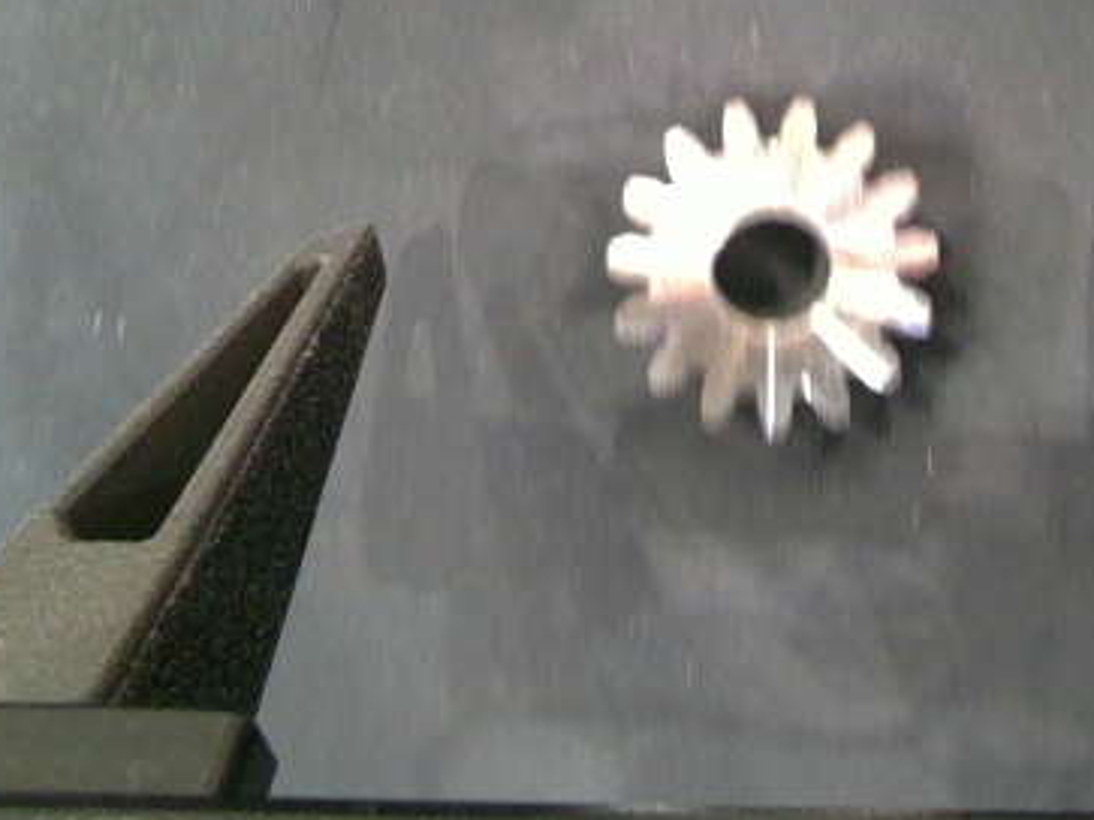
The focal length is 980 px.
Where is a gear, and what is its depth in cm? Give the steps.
Position in the image: (779, 254)
Edges: (766, 141), (779, 442)
Span in pixels = sqrt((779 - 766)^2 + (442 - 141)^2) = 301 px
Real span: about 4.0 cm
Distance = focal length * real span / span in pixels = 980 * 4.0 / 301 = 13.0 cm
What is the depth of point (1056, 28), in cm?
14.8
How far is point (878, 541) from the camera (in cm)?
15.8
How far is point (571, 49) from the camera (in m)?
0.149
